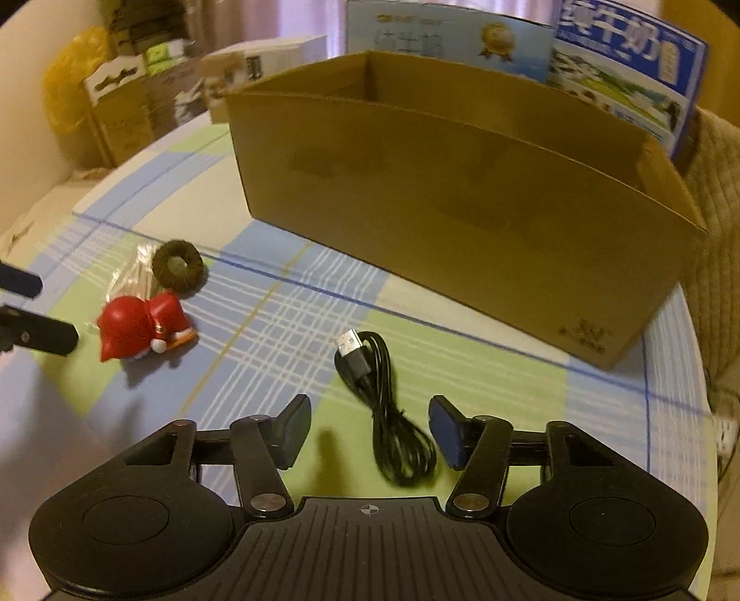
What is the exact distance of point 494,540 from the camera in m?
0.046

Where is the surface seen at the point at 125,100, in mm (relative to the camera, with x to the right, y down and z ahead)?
(-809, -728, 753)

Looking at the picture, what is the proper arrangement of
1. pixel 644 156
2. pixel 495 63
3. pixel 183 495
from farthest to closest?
pixel 495 63
pixel 644 156
pixel 183 495

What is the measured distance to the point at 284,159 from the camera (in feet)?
0.750

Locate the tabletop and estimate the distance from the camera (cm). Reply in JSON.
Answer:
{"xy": [486, 389], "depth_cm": 20.1}

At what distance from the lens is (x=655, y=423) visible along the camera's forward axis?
17.7 cm

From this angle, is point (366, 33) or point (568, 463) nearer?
point (568, 463)

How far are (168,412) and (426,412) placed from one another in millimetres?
159

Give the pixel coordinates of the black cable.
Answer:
(386, 412)

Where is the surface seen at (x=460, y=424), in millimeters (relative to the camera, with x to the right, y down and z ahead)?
(28, 32, 101)

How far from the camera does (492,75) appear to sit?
27.3 centimetres

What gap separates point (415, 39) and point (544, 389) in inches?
16.93

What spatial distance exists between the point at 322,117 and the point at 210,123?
45.4 centimetres

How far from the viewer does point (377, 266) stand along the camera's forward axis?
0.866ft

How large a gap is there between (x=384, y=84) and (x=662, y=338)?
396mm

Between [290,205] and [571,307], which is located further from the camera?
[290,205]

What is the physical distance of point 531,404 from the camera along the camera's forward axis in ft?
0.635

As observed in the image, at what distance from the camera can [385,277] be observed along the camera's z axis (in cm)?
25.9

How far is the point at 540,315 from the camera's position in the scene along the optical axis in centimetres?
20.7
